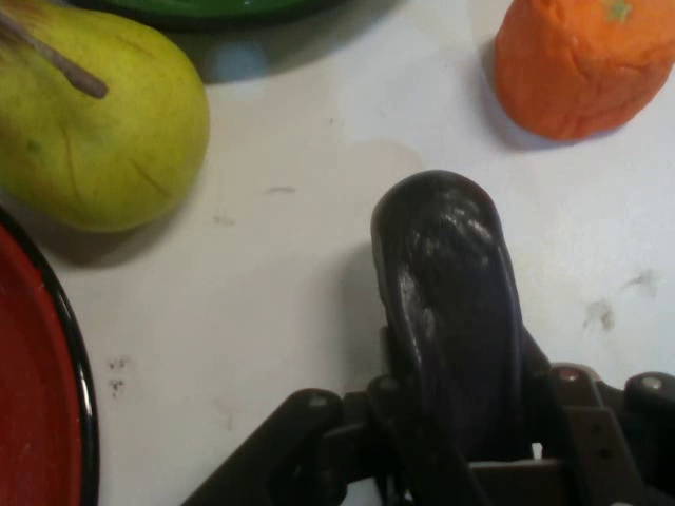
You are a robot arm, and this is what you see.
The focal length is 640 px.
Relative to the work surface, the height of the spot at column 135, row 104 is 5.8 centimeters.
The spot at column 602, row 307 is 0.0 centimeters above the work surface.
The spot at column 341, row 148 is 0.0 centimeters above the work surface.
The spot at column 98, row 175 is 5.2 centimeters above the work surface.
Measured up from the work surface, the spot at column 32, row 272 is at 3.4 centimeters.
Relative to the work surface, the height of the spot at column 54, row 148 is 6.1 centimeters.
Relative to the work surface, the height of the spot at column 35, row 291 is 3.4 centimeters.
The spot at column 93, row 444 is 3.4 centimeters above the work surface.
